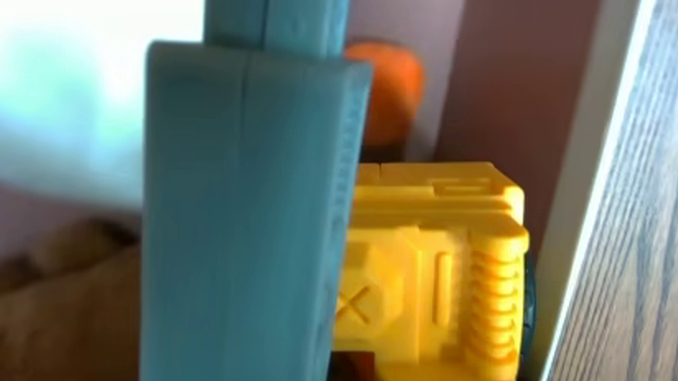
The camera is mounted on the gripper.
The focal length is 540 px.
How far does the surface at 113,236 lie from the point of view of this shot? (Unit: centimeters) 17.3 cm from the camera.
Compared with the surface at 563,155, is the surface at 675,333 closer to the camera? No
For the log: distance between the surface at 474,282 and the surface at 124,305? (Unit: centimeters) About 8.8 cm apart.
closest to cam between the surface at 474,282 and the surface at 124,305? I'd say the surface at 474,282.
